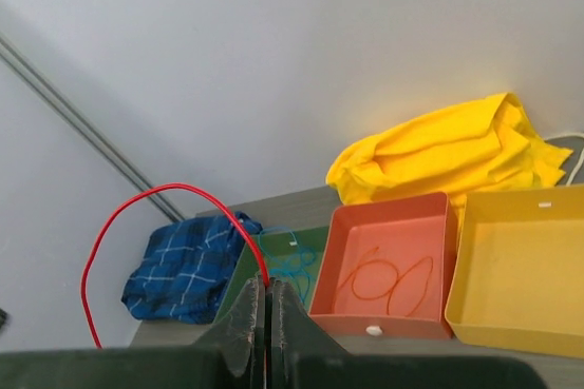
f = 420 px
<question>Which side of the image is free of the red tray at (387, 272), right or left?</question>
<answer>Left</answer>
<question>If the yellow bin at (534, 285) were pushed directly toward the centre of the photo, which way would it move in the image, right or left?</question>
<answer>Left</answer>
